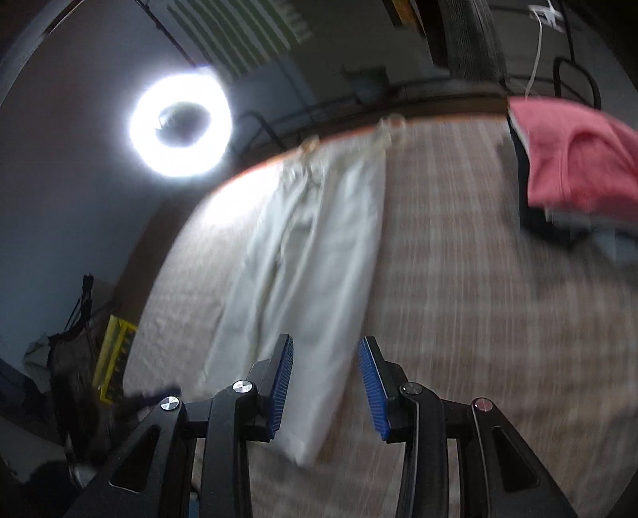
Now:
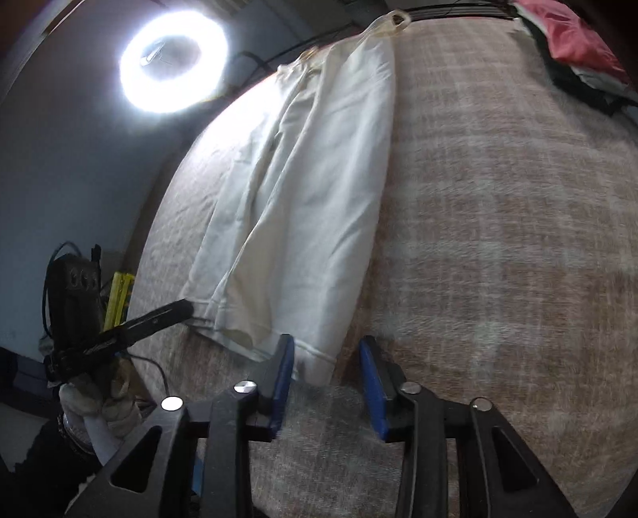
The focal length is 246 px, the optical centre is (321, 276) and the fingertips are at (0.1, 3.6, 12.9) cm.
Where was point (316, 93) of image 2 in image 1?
[314, 219]
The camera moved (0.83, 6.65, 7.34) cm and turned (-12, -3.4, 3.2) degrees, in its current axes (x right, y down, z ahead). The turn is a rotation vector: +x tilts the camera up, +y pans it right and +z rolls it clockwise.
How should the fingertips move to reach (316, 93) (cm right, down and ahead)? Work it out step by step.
Match in image 1: (314, 219)
Lens distortion: too large to triangulate
Depth ≈ 21.7 cm
Right of the camera ≈ -0.5 cm
Down from the camera ≈ -20.2 cm
From the fingertips = (right, down, depth) − fingertips = (-0.5, -20.2, 21.7) − (0.1, 3.6, 12.9) = (-0.6, -23.8, 8.8) cm
Between the fingers? no
